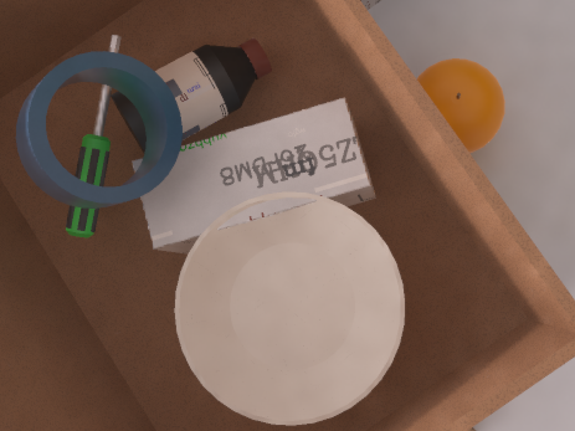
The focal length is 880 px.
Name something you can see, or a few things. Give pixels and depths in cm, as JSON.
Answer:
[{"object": "bottle", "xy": [204, 86], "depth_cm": 65.6}, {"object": "box", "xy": [256, 170], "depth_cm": 61.3}, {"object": "plate", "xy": [289, 311], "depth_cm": 62.2}]

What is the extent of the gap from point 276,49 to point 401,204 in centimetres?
16.1

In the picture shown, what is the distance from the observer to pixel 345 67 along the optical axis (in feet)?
2.30

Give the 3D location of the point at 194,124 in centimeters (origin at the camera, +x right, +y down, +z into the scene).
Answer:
(-7.0, -6.8, 66.7)

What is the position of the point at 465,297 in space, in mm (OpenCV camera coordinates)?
(136, 63, 673)

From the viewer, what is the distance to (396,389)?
0.68 meters

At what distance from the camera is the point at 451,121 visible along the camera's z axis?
62.4 cm

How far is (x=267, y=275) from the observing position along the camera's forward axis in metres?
0.62

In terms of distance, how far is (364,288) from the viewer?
0.61m

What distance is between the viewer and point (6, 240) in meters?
0.67

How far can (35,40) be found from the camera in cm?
68.6

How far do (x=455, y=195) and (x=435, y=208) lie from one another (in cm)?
9.1

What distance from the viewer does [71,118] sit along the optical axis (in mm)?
729
